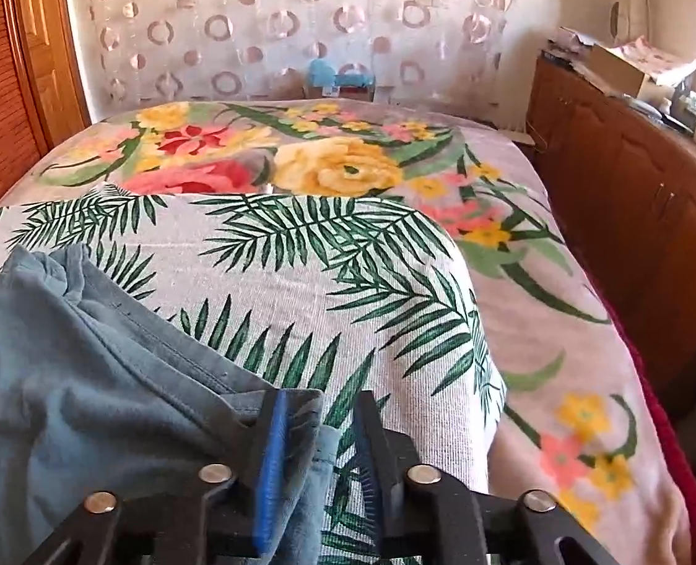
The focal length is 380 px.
**As seen in the photo, which lies farther from the camera: the surface at (459, 306) or the surface at (140, 1)? Reply in plain English.**
The more distant is the surface at (140, 1).

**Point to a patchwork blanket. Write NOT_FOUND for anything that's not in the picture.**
NOT_FOUND

**Can you see a floral blanket?**
Yep

**What's the range from the camera to the surface at (381, 500)? Reply in plain English.**
The surface at (381, 500) sits about 0.068 m away.

